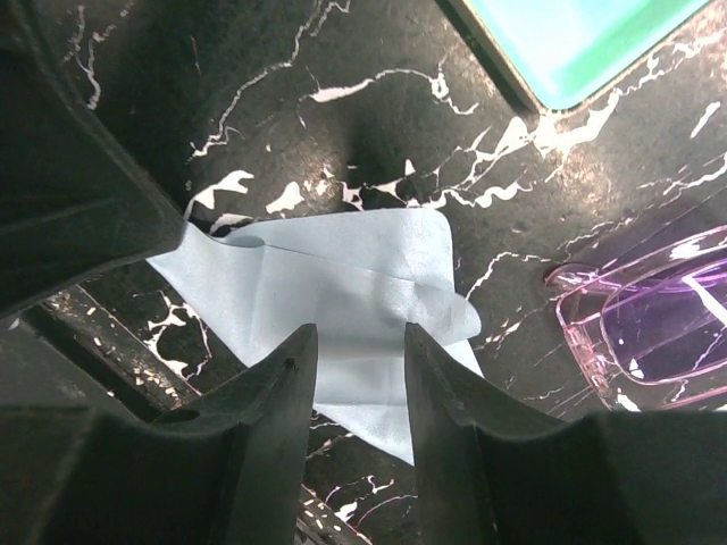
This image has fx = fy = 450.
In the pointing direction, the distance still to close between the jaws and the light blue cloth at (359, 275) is 0.8 inches.
